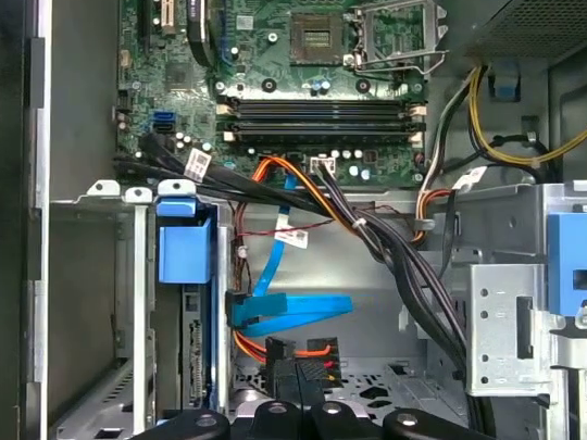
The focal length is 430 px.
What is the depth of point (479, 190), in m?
0.247
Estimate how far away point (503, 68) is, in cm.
33.8
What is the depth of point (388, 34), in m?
0.343
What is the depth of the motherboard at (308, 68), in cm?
33.6
